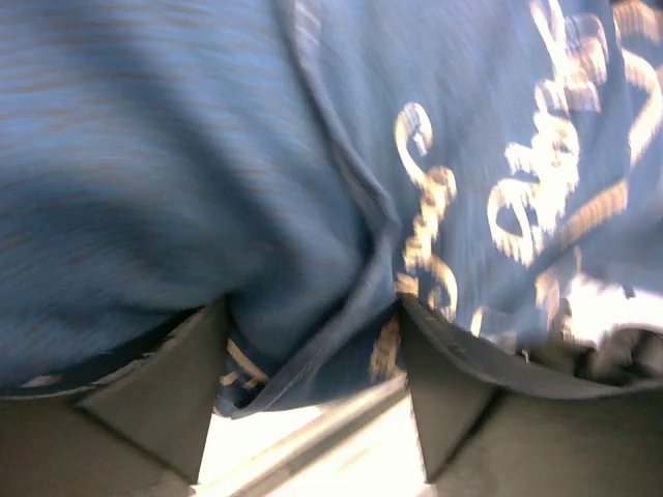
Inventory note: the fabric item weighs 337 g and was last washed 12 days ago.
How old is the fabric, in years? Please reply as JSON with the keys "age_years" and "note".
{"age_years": null, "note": "The photo can't show how old the fabric is."}

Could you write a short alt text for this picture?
A blurry close-up of a robot gripper's two dark fingers at a piece of blue fabric with pale lettering.

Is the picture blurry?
Yes, much of it looks blurred.

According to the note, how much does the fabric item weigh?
The note says it weighs 337 g.

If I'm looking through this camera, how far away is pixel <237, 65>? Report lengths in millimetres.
Relative to the camera, pixel <237, 65> sits at a depth of 90 mm.

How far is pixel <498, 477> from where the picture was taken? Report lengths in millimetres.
In camera coordinates, pixel <498, 477> has a depth of 67 mm.

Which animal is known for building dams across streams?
The beaver

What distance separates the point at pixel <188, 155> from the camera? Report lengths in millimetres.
Measured from the camera, the point at pixel <188, 155> is 88 mm away.

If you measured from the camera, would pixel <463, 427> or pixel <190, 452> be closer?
From the camera's viewpoint, the closer of pixel <463, 427> and pixel <190, 452> is pixel <463, 427>.

